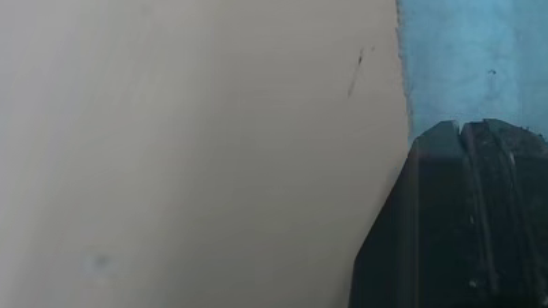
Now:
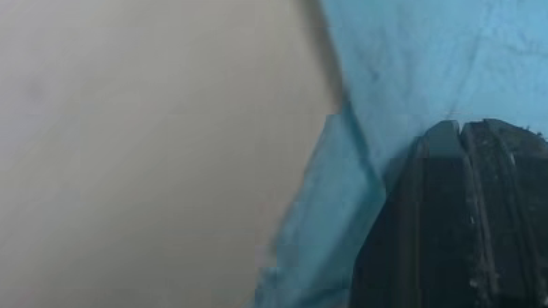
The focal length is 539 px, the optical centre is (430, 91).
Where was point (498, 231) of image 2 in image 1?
on the gripper
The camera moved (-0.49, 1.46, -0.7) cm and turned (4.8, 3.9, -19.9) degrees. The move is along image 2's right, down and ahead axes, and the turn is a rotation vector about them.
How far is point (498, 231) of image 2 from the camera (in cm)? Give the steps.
Match in image 1: it moves with the camera, so can't triangulate
Depth ≈ 6.2 cm
